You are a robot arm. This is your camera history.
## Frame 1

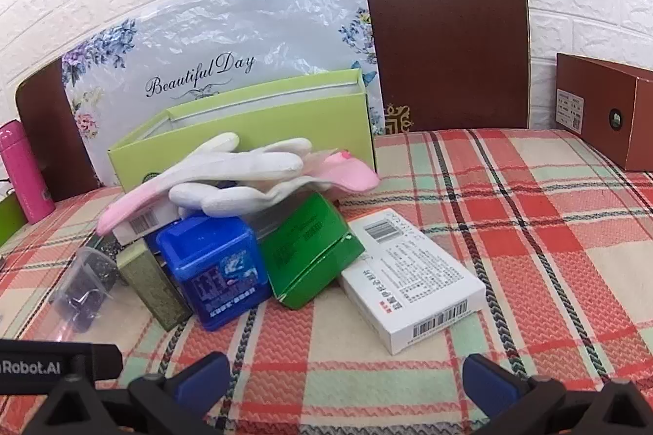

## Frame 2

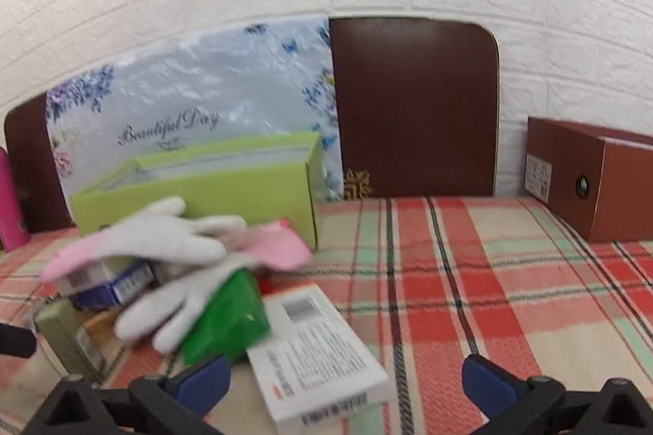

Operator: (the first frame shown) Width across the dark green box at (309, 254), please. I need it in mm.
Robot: I'd say 61 mm.
